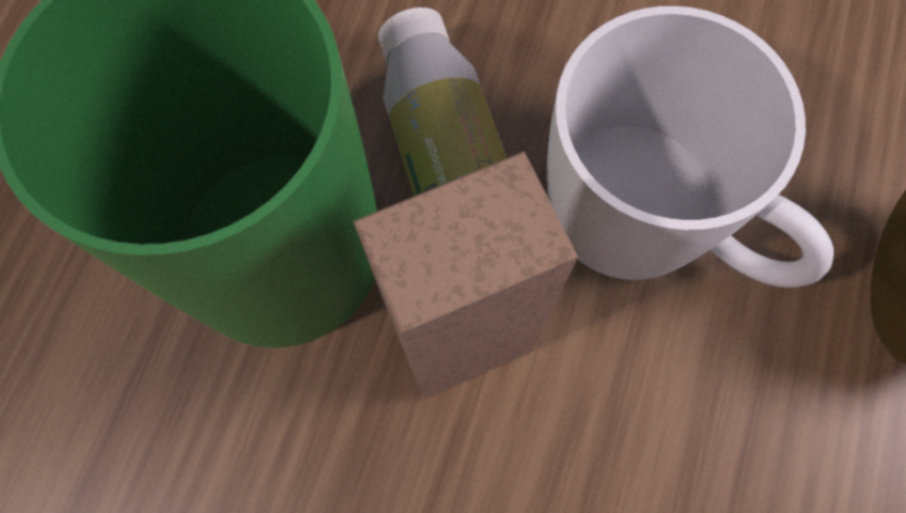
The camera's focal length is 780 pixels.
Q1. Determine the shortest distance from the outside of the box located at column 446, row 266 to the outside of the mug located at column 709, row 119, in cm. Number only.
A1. 2.8

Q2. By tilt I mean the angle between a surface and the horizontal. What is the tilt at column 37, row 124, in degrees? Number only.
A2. 90

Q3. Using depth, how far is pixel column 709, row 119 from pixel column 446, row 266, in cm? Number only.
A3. 17.9

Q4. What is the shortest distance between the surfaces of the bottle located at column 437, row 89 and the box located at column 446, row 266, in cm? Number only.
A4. 2.1

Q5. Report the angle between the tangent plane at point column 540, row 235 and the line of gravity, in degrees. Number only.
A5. 90

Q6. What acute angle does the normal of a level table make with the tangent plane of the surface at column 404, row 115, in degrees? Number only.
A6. 41

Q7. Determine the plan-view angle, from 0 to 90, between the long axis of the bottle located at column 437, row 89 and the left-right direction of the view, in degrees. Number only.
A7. 73

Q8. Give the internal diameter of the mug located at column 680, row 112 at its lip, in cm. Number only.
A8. 8.0

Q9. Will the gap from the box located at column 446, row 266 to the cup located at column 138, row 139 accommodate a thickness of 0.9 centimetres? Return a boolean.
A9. true

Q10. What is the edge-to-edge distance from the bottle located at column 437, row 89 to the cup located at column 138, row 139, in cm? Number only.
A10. 1.7

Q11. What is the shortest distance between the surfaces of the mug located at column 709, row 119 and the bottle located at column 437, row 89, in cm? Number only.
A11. 1.1

